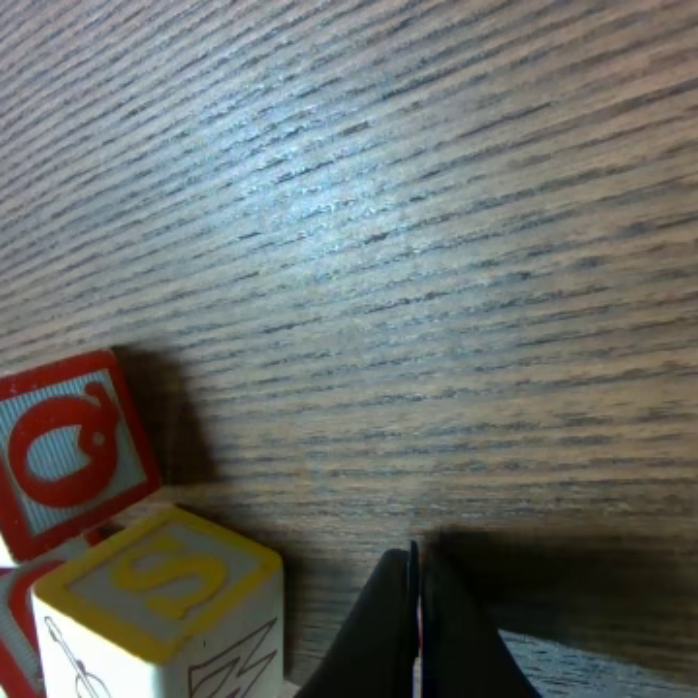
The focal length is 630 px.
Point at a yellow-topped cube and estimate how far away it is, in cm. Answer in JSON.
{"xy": [158, 609], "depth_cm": 9.7}
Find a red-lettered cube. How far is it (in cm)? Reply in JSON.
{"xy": [20, 458], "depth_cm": 10.0}
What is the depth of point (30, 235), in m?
0.122
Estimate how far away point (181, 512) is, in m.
0.120
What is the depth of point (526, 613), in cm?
9.1
